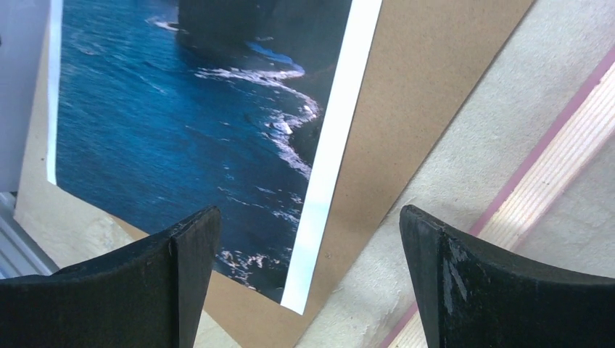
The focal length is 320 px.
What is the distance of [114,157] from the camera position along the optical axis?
0.267 metres

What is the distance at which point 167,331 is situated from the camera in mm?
95

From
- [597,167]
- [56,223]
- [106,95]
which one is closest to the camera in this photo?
[597,167]

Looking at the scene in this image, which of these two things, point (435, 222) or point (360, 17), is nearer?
point (435, 222)

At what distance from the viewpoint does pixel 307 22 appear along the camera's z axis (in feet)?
0.590

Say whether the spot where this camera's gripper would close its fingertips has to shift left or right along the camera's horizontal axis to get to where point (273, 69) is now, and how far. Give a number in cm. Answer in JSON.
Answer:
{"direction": "left", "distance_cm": 2.3}

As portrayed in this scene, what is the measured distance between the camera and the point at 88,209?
29.7 cm

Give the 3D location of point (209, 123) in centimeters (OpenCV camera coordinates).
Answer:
(-7.2, -3.9, 21.9)

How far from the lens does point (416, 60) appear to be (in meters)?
0.160

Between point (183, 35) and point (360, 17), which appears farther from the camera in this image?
point (183, 35)

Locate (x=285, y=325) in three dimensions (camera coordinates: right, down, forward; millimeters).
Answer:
(-19, 102, 218)

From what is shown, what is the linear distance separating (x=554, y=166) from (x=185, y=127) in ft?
0.736

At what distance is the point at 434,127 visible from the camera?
0.528 ft

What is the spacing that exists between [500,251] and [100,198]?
312mm

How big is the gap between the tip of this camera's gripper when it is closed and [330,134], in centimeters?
5.5

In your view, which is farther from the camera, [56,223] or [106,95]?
[56,223]

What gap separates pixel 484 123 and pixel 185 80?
193 millimetres

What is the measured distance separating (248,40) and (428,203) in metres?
0.146

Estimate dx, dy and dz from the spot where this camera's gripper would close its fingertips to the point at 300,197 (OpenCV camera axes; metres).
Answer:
(-0.006, -0.004, 0.048)

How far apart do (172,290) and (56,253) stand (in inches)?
13.05

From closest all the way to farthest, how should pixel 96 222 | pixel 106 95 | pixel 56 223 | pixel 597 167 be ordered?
pixel 597 167
pixel 106 95
pixel 96 222
pixel 56 223

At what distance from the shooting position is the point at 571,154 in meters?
0.141

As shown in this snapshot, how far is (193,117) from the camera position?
22.5 cm

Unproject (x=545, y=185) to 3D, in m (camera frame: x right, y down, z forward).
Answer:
(0.109, 0.003, 0.146)

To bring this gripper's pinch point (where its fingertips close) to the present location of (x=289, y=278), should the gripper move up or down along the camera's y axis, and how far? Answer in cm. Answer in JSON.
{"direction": "down", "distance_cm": 5.0}

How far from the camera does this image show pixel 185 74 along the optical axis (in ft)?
0.730

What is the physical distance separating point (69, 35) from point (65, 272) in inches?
11.50
